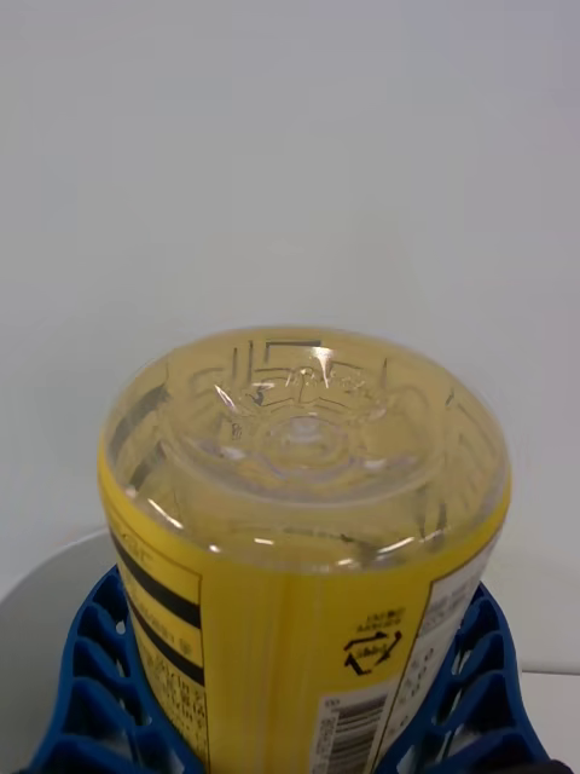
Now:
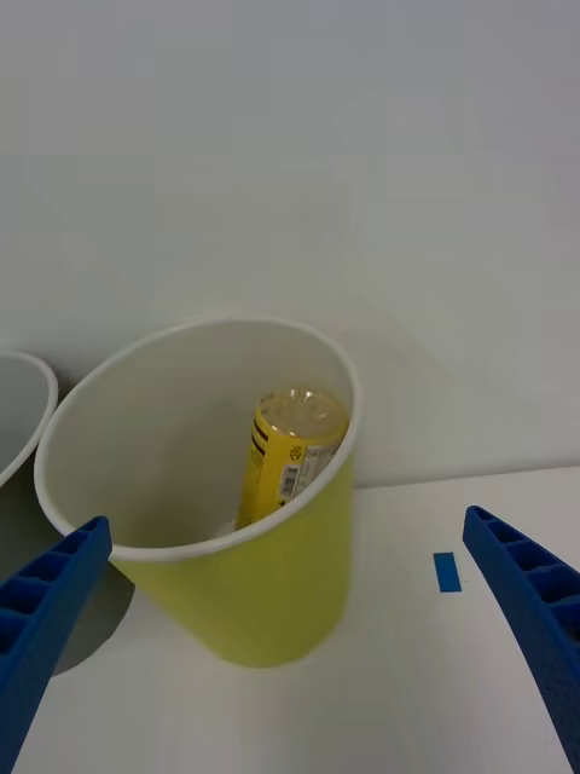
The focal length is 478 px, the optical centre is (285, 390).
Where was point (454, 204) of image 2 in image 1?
out of view
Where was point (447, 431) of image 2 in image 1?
[558, 638]
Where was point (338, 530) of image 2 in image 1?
out of view
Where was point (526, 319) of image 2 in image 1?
out of view
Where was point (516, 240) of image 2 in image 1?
out of view
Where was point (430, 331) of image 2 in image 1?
[557, 563]
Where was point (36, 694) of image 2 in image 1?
on the gripper
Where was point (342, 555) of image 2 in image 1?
out of view
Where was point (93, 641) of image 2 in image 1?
out of view
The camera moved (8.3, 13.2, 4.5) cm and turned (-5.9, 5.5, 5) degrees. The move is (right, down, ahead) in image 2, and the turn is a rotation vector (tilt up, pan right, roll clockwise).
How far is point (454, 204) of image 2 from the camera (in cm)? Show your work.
Same point in image 1: out of view, so can't triangulate
Depth ≈ 31.7 cm
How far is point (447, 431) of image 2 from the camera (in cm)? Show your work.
Same point in image 1: (558, 638)
Lens distortion: too large to triangulate
Depth ≈ 46.1 cm
